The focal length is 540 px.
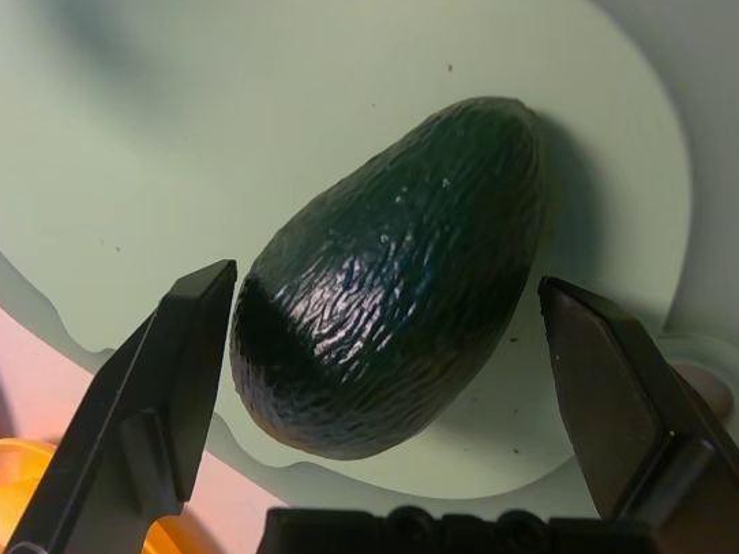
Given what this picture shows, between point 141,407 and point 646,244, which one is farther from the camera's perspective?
point 646,244

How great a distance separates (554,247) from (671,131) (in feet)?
0.10

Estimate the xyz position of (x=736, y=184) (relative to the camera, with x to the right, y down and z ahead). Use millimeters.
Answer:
(67, -17, 101)

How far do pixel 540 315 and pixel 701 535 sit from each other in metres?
0.06

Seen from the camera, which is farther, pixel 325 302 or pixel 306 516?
pixel 325 302

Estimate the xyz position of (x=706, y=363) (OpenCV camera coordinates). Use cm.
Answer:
(6.8, 1.7, 11.2)

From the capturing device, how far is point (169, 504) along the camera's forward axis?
0.09m

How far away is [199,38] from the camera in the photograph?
0.496 feet

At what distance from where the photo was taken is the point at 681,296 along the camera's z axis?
110mm

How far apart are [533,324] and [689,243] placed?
3.6cm

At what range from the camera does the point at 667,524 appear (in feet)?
0.28

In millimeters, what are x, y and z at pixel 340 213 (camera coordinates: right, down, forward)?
(-5, -11, 96)

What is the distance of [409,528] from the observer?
6.2cm

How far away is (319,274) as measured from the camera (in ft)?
0.31

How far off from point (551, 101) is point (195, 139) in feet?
0.34

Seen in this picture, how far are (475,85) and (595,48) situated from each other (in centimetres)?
2.5

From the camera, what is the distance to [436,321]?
0.294 ft

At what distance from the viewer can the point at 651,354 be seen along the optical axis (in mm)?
92

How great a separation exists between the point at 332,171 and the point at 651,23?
0.254 ft

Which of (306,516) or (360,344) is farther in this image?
(360,344)

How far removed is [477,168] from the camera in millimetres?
90
